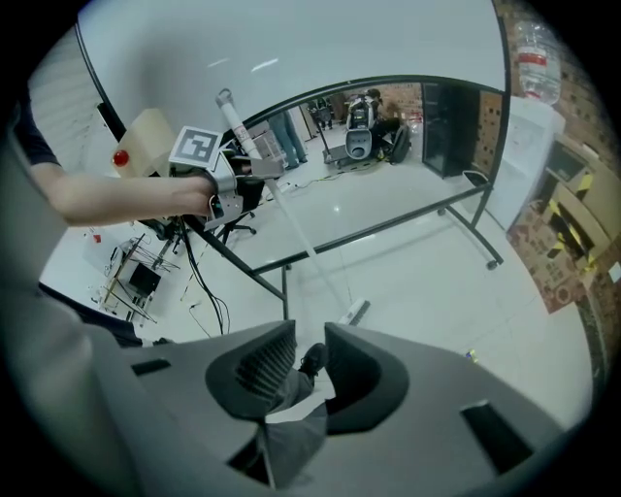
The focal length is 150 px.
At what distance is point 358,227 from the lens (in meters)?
1.056

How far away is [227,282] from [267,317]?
614mm

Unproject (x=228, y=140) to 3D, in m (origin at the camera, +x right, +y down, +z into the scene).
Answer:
(-0.176, -0.231, 0.254)

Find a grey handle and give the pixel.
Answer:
(288, 442)

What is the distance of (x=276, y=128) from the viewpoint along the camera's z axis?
1937 mm

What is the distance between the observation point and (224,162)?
0.176 metres

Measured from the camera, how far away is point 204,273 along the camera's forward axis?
148.3cm

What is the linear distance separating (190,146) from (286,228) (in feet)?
4.025

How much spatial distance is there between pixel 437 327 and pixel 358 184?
1356 millimetres

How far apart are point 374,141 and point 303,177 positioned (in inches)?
41.48

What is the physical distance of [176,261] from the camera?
201.6 cm

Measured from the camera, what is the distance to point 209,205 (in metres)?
0.188

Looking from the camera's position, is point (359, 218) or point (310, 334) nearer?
point (310, 334)

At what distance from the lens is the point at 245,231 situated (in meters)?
1.626

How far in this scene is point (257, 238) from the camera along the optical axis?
1.447m

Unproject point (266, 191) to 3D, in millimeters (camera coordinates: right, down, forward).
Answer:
(-663, -844, 2132)

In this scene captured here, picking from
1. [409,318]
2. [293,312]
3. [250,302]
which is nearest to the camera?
[409,318]

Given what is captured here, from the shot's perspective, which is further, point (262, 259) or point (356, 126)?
point (356, 126)
